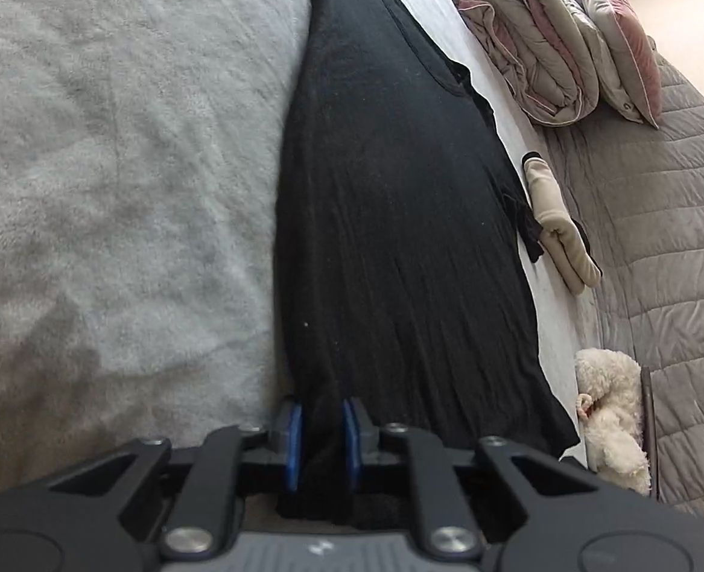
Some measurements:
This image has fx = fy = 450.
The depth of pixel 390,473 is 10 cm.
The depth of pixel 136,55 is 14 cm.
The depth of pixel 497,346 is 33 cm.
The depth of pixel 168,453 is 9 cm.
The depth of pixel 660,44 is 136 cm.
